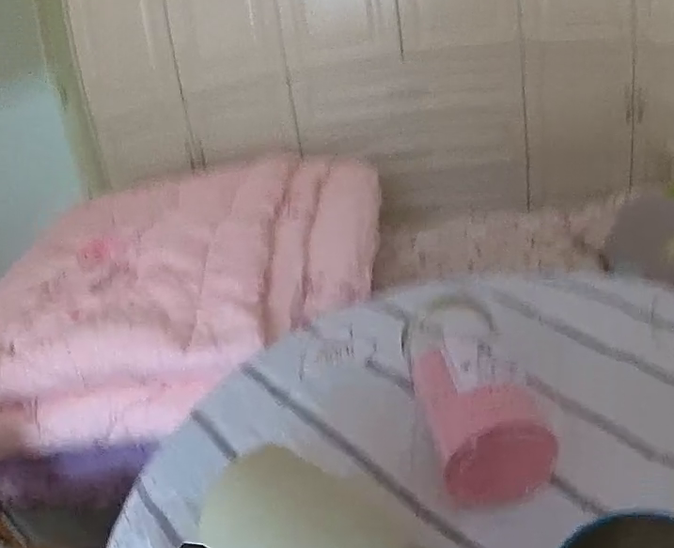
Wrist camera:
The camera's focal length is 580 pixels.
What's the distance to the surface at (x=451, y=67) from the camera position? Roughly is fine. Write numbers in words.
One hundred eighty-four centimetres
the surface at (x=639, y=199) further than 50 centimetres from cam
Yep
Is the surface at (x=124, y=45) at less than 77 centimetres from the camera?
Nope
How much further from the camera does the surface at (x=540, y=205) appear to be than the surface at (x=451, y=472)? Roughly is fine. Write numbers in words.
One hundred seventy-three centimetres
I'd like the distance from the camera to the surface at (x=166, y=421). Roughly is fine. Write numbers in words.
Eighty-nine centimetres
